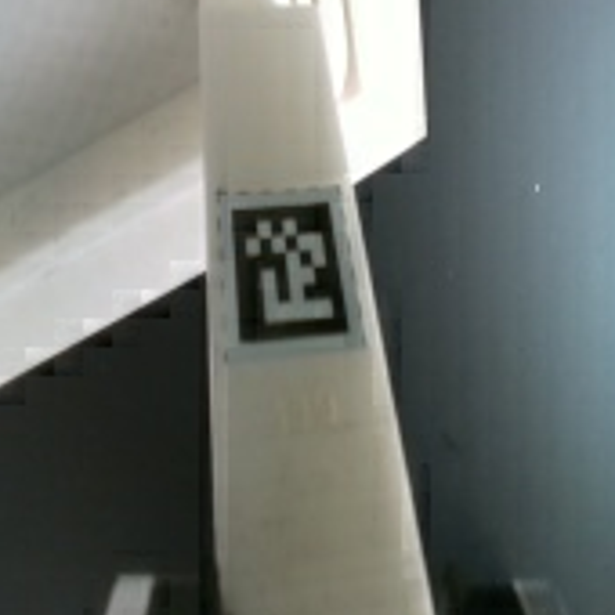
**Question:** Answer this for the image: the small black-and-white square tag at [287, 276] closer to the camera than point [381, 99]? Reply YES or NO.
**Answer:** YES

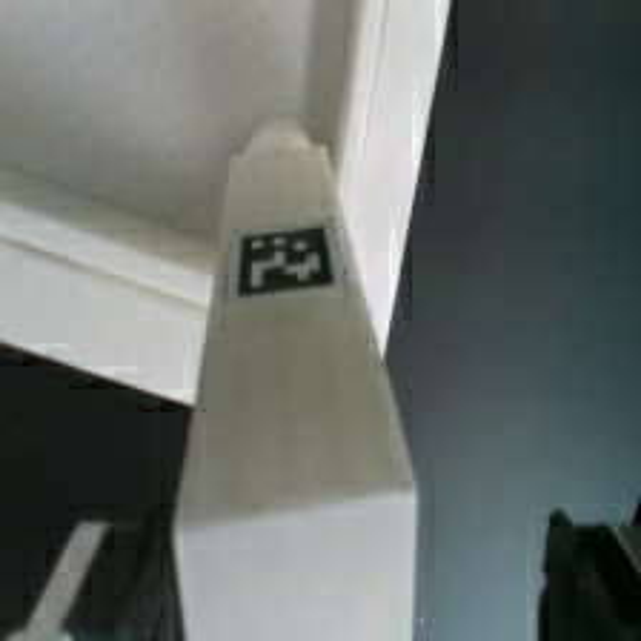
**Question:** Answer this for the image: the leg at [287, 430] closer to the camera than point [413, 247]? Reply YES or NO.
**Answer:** YES

